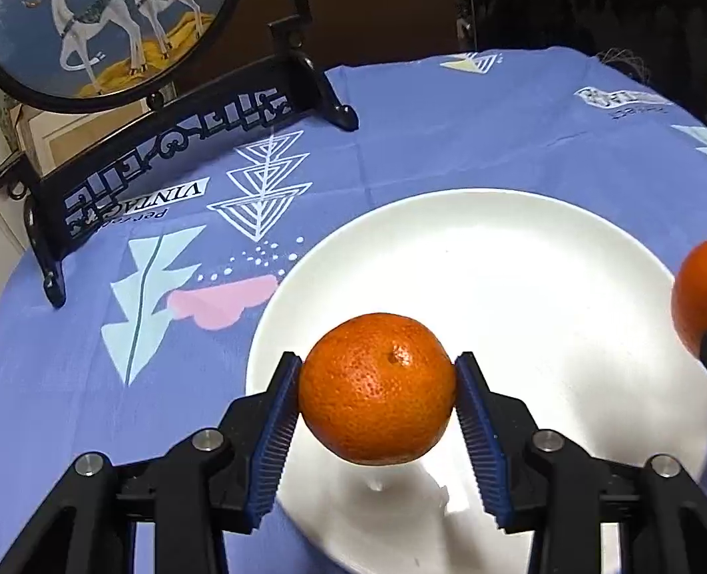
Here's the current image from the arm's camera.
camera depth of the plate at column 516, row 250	26.4 centimetres.
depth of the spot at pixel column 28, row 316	32.5 centimetres.
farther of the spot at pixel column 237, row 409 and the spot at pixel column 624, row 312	The spot at pixel column 624, row 312.
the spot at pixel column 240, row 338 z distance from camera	26.7 centimetres.
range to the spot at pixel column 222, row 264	32.1 centimetres.
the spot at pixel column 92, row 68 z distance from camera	29.8 centimetres.
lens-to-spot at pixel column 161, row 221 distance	37.9 centimetres.
